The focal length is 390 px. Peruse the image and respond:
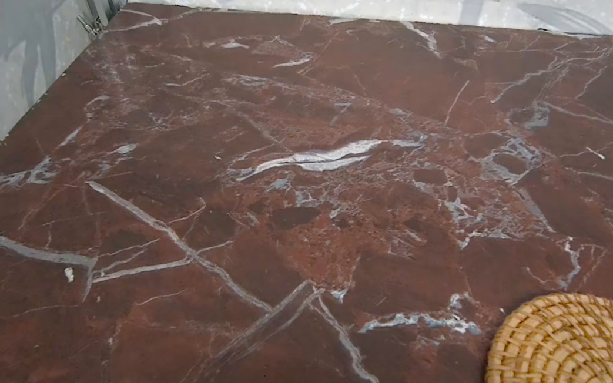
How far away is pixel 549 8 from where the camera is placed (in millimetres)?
404

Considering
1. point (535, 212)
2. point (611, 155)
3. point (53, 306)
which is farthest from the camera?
point (611, 155)

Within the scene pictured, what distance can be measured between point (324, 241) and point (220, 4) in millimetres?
322

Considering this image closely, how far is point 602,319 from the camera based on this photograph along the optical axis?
18.7cm

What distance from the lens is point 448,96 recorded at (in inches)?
12.02

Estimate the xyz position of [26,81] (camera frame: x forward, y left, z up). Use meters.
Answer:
(0.355, 0.261, 0.095)

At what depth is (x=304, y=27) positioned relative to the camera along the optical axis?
0.370m

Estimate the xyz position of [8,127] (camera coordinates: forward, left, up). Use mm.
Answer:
(339, 267, 54)

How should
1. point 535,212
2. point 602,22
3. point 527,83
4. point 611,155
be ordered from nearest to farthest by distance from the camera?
1. point 535,212
2. point 611,155
3. point 527,83
4. point 602,22

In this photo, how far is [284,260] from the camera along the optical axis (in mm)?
207

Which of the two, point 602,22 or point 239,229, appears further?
point 602,22

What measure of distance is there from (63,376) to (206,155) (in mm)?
139

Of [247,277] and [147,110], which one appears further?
[147,110]

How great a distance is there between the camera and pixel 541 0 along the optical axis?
1.309 ft

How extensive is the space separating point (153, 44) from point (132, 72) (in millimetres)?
42

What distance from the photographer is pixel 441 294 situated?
19.9cm

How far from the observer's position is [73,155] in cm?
25.4

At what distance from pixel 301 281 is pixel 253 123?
0.403 ft

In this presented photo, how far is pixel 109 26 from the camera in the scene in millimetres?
365

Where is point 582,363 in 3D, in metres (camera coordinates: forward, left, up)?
(0.174, -0.117, -0.069)

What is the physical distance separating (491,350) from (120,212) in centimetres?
20.2

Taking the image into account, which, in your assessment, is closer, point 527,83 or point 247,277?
point 247,277

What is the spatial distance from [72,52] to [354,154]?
1.118 feet
